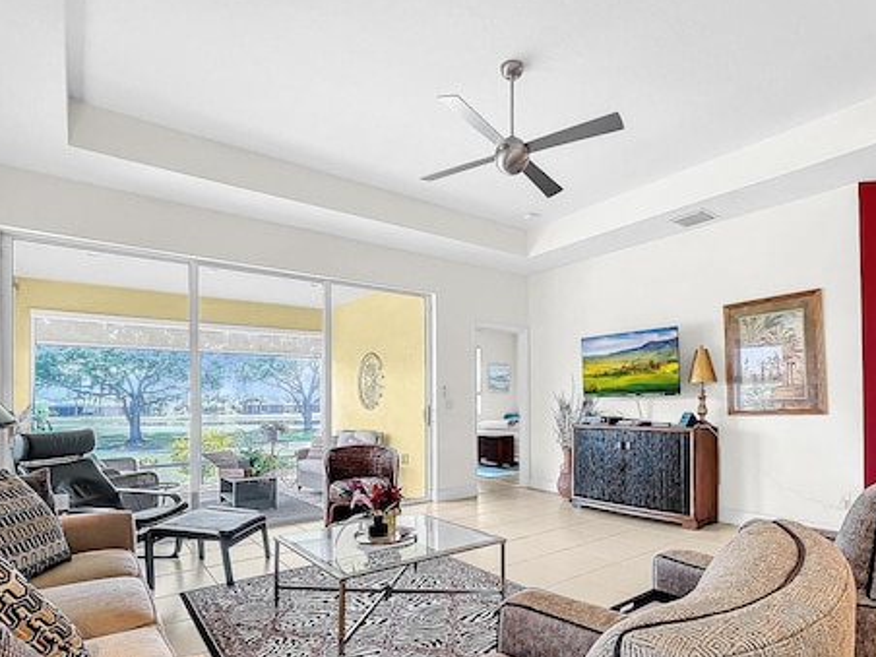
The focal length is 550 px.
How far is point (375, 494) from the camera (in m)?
2.910
